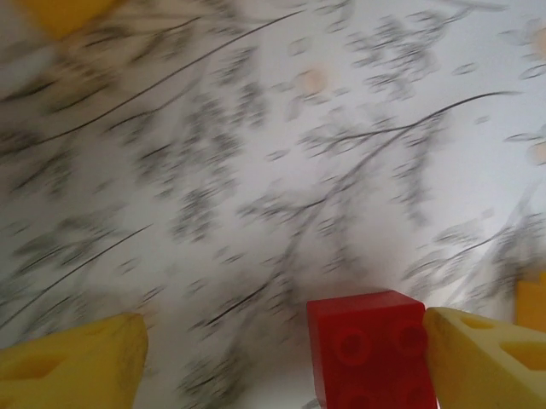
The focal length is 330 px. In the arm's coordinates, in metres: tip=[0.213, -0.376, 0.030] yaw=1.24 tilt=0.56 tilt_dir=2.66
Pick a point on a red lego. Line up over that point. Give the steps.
Red lego: at (368, 336)
Where the gripper would land: (277, 314)
Offset right in the picture: about 0.023 m
Offset up in the picture: about -0.004 m
Picture right, in the arm's axes = (cos(yaw), sin(yaw)) = (cos(1.24), sin(1.24)) = (0.325, 0.946)
Picture up, in the arm's axes = (-sin(yaw), cos(yaw)) = (-0.946, 0.325)
Move = offset right * picture right + offset up * picture up = 0.023 * (0.325, 0.946) + (-0.004) * (-0.946, 0.325) = (0.011, 0.020) m
New position = tip + move = (0.213, -0.376) + (0.011, 0.020) = (0.224, -0.356) m
Distance to move = sqrt(0.011^2 + 0.020^2) = 0.023 m
Lined up already (within 0.02 m)? 0.023 >= 0.02, so no
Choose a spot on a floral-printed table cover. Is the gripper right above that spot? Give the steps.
Floral-printed table cover: at (218, 164)
Where the gripper would land: (277, 314)
Offset right in the picture: about -0.018 m
Offset up in the picture: about 0.050 m
Picture right, in the arm's axes = (cos(yaw), sin(yaw)) = (cos(1.24), sin(1.24)) = (0.325, 0.946)
Picture up, in the arm's axes = (-sin(yaw), cos(yaw)) = (-0.946, 0.325)
Move = offset right * picture right + offset up * picture up = -0.018 * (0.325, 0.946) + 0.050 * (-0.946, 0.325) = (-0.053, -0.001) m
New position = tip + move = (0.213, -0.376) + (-0.053, -0.001) = (0.160, -0.377) m
Distance to move = sqrt((-0.053)^2 + (-0.001)^2) = 0.053 m
Lined up (within 0.02 m)? 0.053 >= 0.02, so no
